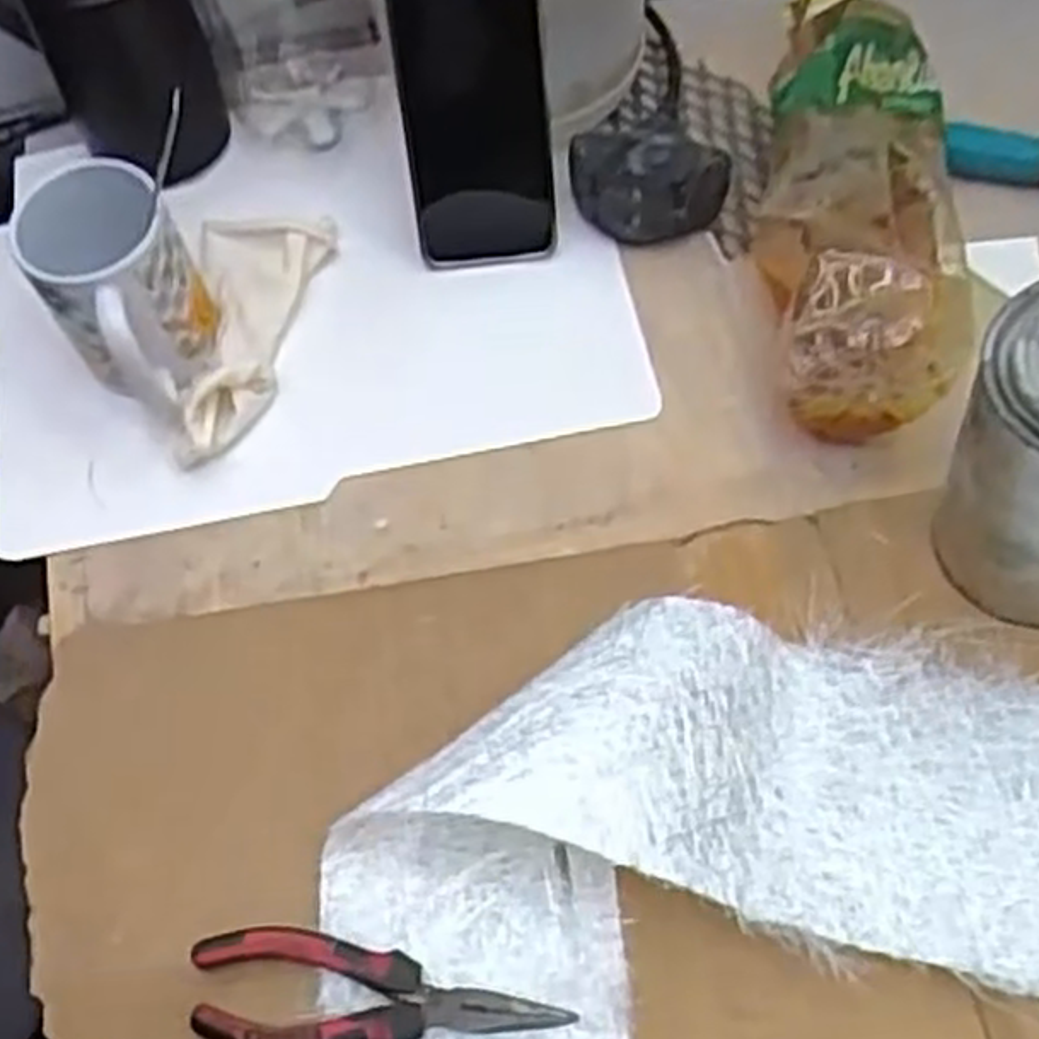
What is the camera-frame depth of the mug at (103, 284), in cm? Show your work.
Opposite edges: (47, 175), (191, 391)
Physical span across the view ≈ 13.8 cm
Span in pixels = √((191 - 47)² + (391 - 175)²) = 260 px
Focal length ≈ 1230 px
Depth = focal length · physical span / span in pixels = 1230 · 13.8 / 260 = 65.3 cm
